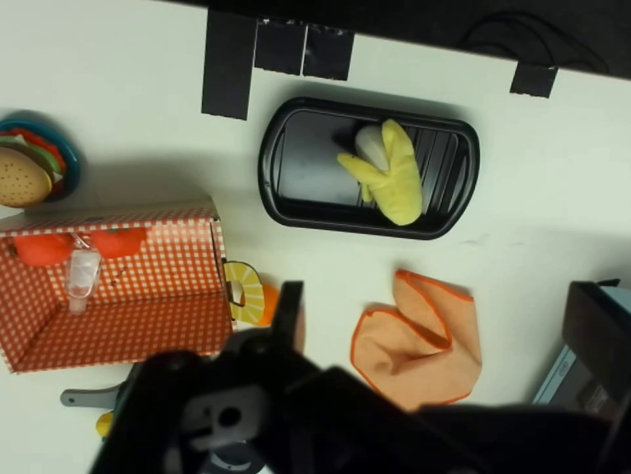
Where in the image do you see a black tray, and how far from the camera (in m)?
[310, 158], 0.566 m

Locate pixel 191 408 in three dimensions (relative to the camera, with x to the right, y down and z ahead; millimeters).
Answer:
(-25, 35, 99)

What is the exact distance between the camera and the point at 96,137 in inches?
21.33

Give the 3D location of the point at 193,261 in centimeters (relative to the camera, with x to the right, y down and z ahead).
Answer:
(-15.5, 3.1, 62.4)

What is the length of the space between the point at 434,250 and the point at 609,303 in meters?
0.515

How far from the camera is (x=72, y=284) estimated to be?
2.006 feet

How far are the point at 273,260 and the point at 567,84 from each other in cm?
41.2

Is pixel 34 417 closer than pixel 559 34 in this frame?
Yes

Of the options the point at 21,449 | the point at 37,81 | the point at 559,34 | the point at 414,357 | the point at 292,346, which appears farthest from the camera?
the point at 559,34

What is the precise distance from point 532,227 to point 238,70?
42.3cm

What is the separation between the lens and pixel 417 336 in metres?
0.680

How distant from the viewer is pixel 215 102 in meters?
0.532

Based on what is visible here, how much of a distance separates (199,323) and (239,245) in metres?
0.109

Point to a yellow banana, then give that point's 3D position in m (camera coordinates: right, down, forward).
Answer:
(401,191), at (0.097, -0.051, 0.538)

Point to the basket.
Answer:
(146,328)

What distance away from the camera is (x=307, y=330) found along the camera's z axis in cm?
69.6

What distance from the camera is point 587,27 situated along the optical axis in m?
1.217

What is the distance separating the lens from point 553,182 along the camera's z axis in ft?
1.979

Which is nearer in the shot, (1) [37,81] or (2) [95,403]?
(1) [37,81]

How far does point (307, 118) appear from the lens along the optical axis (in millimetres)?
542
